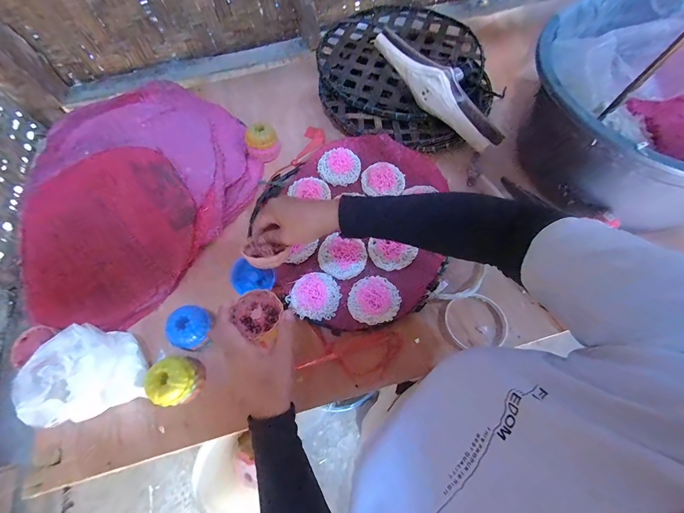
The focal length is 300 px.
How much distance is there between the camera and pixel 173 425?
0.411 m

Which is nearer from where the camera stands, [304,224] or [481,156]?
[304,224]

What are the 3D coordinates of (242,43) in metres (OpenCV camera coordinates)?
(-0.275, -0.588, 0.826)

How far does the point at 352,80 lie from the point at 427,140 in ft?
0.697

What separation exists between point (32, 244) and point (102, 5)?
58.3cm

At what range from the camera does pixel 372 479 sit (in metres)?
0.284

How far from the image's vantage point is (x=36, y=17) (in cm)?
67.4

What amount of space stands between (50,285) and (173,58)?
66.9 cm

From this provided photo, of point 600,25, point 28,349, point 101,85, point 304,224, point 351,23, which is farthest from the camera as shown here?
point 101,85

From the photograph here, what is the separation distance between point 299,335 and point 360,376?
10.6cm

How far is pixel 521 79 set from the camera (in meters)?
0.641

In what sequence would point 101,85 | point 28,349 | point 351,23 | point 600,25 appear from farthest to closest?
point 101,85 > point 351,23 > point 600,25 > point 28,349

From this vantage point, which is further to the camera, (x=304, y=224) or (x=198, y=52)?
(x=198, y=52)

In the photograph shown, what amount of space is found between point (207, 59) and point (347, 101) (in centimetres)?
49.5

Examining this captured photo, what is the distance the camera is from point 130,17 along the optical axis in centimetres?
72.0

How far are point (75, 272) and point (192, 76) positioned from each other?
0.603 meters

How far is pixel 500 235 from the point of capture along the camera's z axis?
33.7 centimetres

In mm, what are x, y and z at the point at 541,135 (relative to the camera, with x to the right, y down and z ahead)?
(361, -219, 542)

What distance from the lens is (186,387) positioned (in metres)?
0.392

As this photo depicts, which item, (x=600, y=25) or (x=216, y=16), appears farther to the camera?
(x=216, y=16)

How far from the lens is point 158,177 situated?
0.543 meters

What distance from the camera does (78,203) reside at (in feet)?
1.761

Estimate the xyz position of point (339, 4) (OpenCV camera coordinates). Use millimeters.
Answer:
(-8, -686, 816)
